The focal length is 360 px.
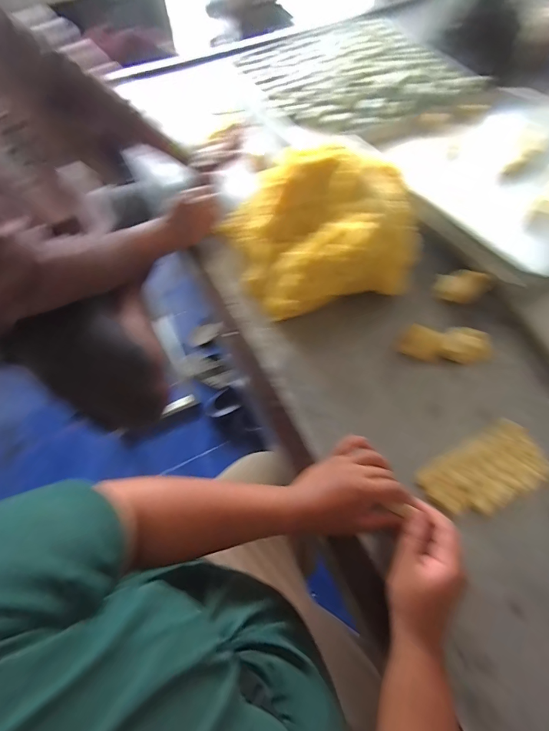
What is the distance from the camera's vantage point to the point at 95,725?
0.544 ft

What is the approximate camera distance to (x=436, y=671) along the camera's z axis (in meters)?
0.346

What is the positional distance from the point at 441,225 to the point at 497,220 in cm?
12.3

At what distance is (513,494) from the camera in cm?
46.1

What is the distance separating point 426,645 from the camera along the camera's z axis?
357 millimetres

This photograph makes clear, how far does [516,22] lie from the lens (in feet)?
3.039

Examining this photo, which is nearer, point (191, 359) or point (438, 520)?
point (438, 520)

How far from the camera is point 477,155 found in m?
0.796

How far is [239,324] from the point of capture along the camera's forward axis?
62.9cm

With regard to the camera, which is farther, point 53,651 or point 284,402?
point 284,402

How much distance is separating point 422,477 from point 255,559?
0.277 metres

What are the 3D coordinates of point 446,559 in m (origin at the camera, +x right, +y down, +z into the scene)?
(0.181, 0.205, 0.383)

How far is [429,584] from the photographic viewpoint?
365 mm

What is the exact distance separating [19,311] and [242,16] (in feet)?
8.275

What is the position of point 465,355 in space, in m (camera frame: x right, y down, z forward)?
(0.292, -0.015, 0.556)

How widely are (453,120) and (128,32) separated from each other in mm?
1420

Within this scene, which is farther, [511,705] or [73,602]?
[511,705]

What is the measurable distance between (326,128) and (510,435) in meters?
0.771

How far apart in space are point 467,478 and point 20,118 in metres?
0.849

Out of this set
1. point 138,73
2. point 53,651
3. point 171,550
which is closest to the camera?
point 53,651

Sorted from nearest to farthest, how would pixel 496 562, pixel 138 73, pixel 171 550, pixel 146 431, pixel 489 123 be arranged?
1. pixel 171 550
2. pixel 496 562
3. pixel 489 123
4. pixel 138 73
5. pixel 146 431

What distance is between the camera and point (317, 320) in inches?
24.23

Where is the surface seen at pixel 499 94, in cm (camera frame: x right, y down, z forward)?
(51.7, -62.4, 83.4)
